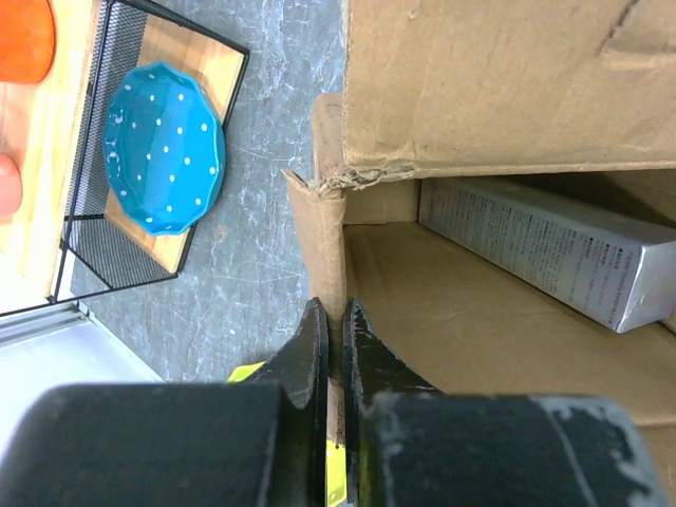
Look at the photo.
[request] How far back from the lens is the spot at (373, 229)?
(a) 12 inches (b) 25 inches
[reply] a
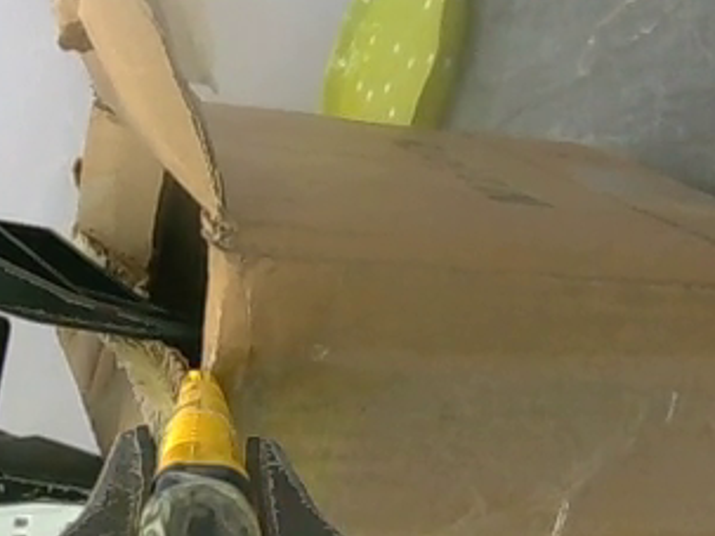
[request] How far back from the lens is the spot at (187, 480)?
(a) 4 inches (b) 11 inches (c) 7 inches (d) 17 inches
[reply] a
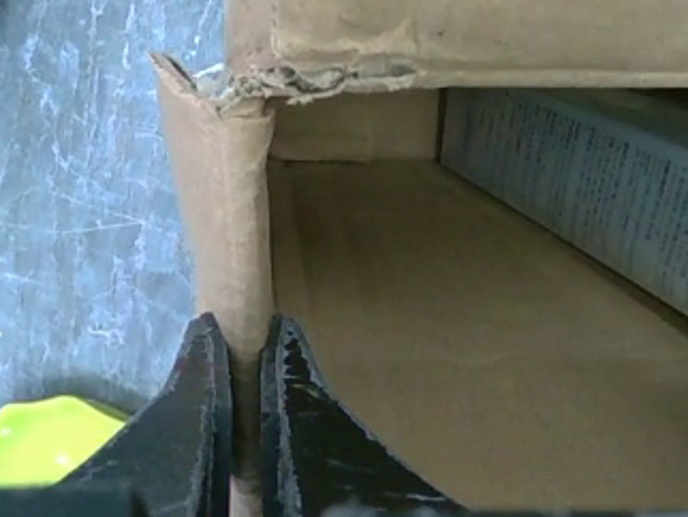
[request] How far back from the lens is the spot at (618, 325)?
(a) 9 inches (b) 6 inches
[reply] a
